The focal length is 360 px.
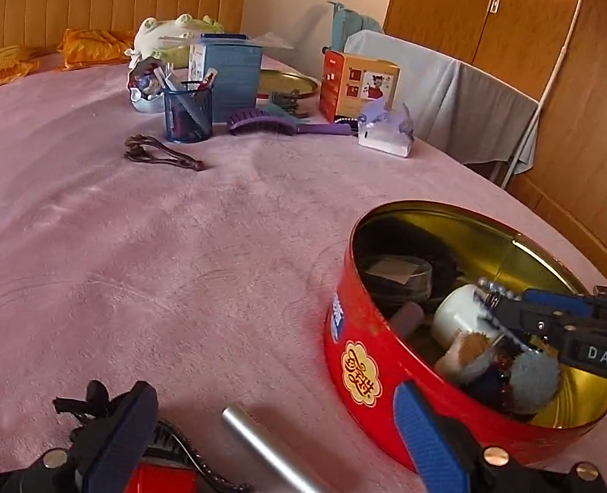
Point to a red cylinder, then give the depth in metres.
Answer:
(158, 486), 0.133 metres

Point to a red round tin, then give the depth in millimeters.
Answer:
(359, 371), 215 millimeters

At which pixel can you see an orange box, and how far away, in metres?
(359, 82), 0.704 metres

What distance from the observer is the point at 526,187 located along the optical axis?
1.523 meters

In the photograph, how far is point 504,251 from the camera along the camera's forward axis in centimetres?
36.3

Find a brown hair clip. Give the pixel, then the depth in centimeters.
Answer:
[161, 151], 49.6 centimeters

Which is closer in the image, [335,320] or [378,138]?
[335,320]

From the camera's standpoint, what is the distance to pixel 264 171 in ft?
1.580

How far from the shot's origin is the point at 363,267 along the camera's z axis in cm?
31.0

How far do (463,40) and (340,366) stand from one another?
2.109m

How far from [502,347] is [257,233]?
254 mm

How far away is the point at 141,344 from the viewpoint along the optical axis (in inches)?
8.69

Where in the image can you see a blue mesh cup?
(188, 110)

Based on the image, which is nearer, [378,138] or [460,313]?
[460,313]

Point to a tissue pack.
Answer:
(385, 137)

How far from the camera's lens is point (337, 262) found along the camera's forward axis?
1.188ft

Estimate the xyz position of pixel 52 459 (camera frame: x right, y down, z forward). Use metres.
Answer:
(-0.059, 0.049, 0.057)

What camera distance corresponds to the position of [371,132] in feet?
2.093

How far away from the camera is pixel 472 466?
6.6 centimetres

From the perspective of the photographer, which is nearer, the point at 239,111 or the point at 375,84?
the point at 239,111

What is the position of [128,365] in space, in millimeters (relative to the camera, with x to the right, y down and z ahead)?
(-115, 76, 205)

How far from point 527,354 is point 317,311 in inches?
6.85

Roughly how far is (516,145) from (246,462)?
177.3 centimetres
